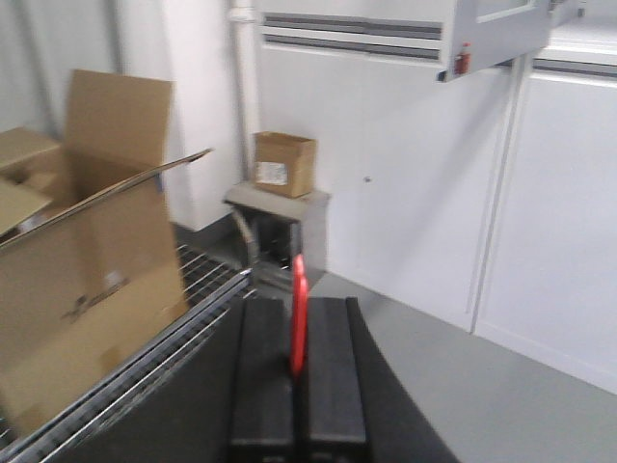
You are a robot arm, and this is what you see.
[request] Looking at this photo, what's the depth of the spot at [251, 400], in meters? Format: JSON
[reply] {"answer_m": 0.08}
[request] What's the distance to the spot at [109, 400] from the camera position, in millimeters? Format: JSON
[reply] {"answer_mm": 1141}
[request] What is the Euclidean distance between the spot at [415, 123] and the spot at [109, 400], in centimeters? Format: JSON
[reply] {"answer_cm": 107}
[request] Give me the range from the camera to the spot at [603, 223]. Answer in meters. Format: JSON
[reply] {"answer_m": 1.15}
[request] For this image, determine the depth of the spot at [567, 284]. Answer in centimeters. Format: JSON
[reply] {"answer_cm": 127}
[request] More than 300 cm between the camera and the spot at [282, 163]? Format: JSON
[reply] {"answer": false}
